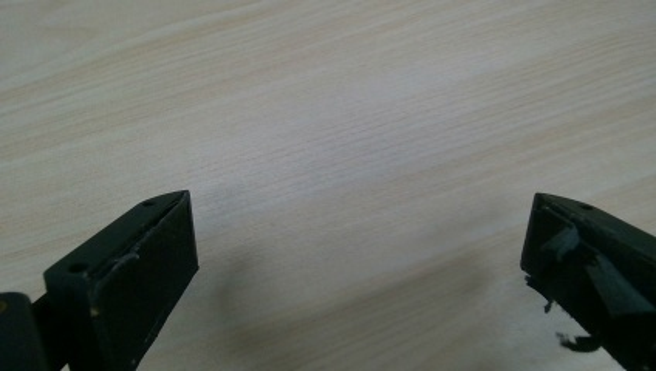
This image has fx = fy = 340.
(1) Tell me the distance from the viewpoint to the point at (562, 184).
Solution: 11.6 centimeters
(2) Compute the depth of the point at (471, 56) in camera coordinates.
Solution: 13.5 centimeters
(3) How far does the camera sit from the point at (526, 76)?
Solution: 13.1 centimeters
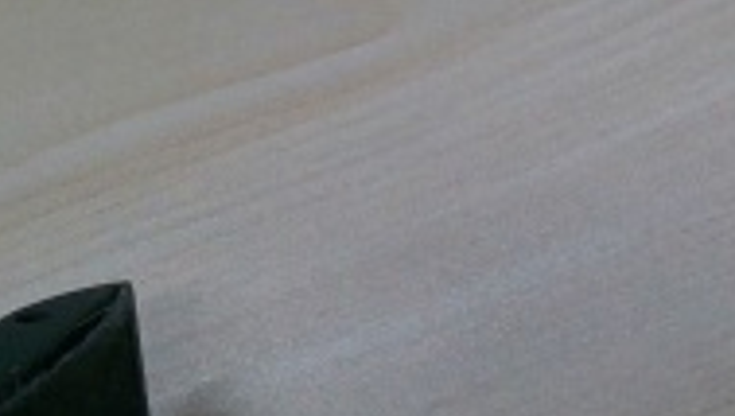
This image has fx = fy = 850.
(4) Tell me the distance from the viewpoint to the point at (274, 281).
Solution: 11.1 centimeters
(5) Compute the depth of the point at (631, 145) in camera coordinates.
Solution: 11.5 centimeters
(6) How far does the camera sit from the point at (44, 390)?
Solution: 7.2 centimeters
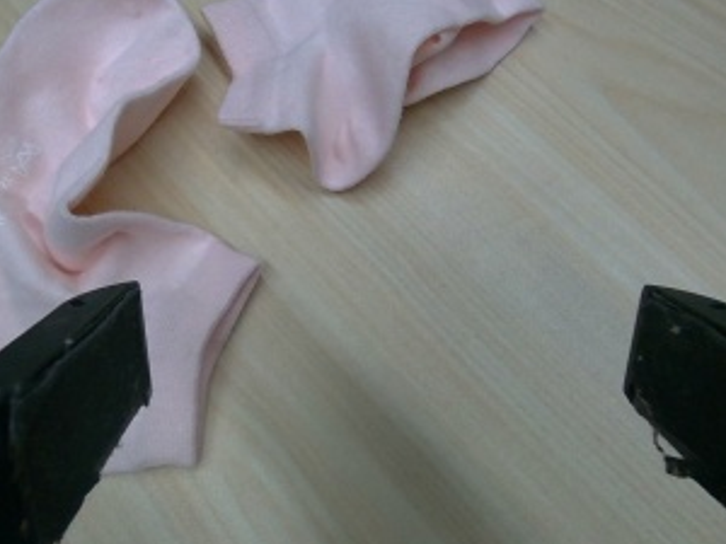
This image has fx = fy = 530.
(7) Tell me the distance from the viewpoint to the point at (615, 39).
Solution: 19.3 centimeters
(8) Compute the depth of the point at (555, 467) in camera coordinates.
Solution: 15.1 centimeters
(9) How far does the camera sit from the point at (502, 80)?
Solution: 18.9 centimeters
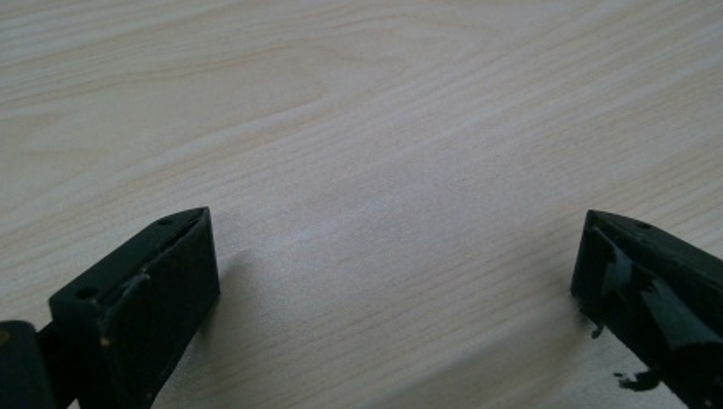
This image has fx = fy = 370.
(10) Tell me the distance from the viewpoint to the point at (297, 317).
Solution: 9.6 centimeters
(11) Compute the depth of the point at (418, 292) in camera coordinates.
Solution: 9.8 centimeters
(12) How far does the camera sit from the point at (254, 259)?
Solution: 10.2 centimeters
